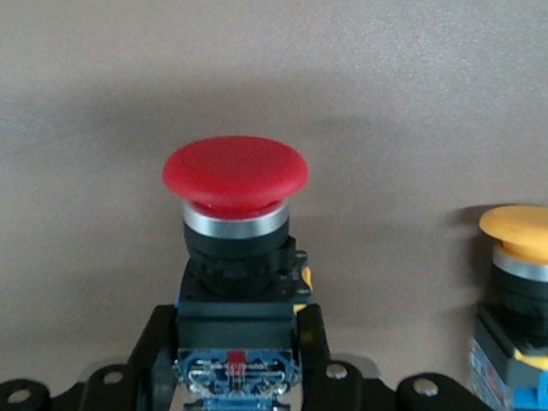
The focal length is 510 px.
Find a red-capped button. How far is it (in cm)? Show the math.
Pixel: (236, 177)
Endpoints: (162, 177), (306, 177)
Size in pixels = 306 - 162 = 144 px
Actual size: about 4.1 cm
Distance from the camera = focal length * actual size / size in pixels = 510 * 4.1 / 144 = 14.5 cm
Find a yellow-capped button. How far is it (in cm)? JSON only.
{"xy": [544, 236], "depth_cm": 16.1}
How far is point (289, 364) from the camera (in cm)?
14.6
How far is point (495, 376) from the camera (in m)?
0.171
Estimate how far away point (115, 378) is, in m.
0.115
